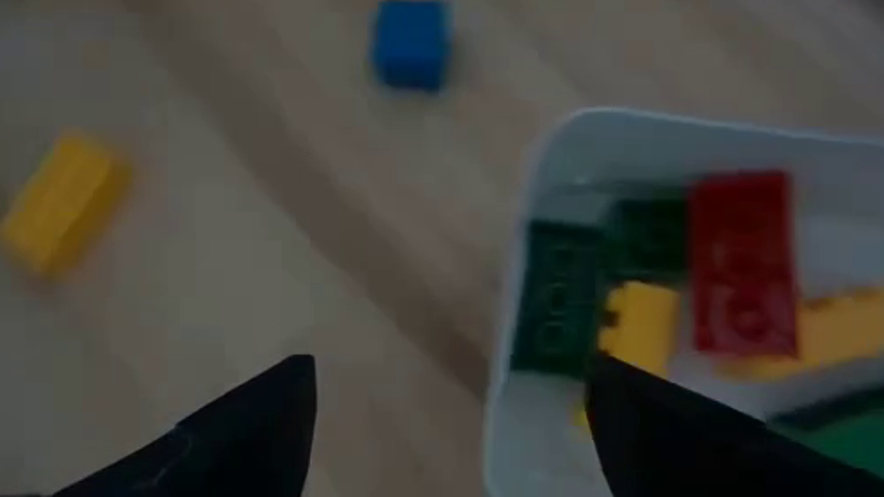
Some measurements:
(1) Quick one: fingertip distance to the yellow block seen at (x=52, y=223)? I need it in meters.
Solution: about 0.249 meters
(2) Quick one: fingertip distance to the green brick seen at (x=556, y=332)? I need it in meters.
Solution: about 0.138 meters
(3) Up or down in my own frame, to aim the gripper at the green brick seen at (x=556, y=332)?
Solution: down
